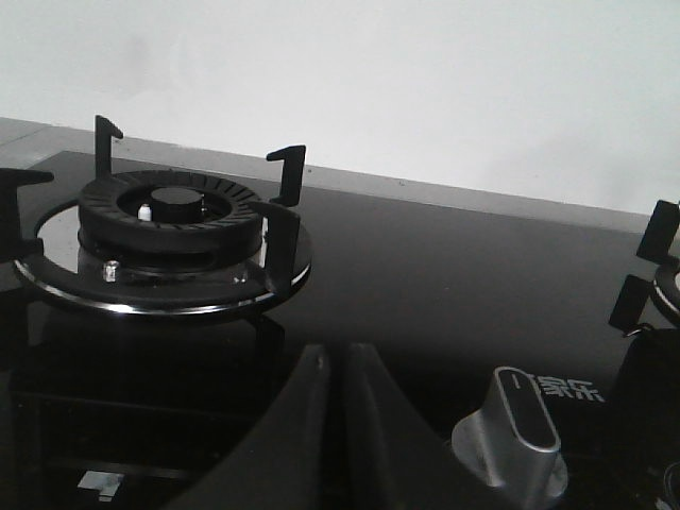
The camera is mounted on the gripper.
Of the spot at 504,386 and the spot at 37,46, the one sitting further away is the spot at 37,46.
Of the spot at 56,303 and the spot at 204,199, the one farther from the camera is the spot at 204,199.
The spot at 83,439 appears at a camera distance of 18.8 centimeters.
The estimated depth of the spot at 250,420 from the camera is 20.9 centimeters.
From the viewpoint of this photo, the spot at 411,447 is 7.5 centimeters away.
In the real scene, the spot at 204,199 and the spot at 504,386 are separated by 23.7 centimeters, point to point.
